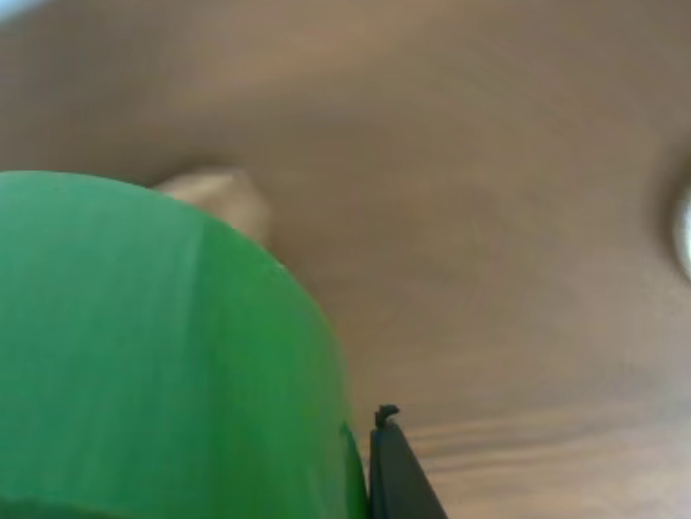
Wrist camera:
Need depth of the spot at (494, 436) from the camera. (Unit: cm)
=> 35.8
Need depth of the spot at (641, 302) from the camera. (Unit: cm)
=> 33.5
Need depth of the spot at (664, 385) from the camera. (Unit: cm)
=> 33.2
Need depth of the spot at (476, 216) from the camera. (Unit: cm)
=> 36.4
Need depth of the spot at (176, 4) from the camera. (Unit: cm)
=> 43.2
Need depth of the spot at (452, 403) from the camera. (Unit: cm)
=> 36.6
